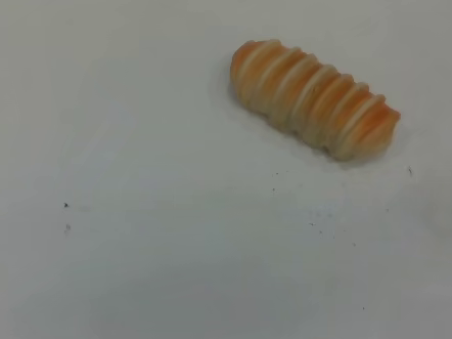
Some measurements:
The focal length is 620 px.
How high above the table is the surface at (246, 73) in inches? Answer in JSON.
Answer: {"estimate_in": 1.3}
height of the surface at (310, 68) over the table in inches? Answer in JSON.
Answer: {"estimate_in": 1.6}
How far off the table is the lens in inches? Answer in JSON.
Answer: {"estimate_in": 16.6}
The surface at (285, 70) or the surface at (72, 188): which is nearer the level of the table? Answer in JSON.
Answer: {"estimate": "surface at (72, 188)"}
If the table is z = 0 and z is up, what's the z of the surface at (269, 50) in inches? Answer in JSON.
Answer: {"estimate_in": 1.5}
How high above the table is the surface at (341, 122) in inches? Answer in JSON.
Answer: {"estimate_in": 1.6}
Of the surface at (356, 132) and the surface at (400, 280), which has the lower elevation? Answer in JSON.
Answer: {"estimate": "surface at (400, 280)"}
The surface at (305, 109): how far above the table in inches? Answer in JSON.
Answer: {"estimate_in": 1.4}
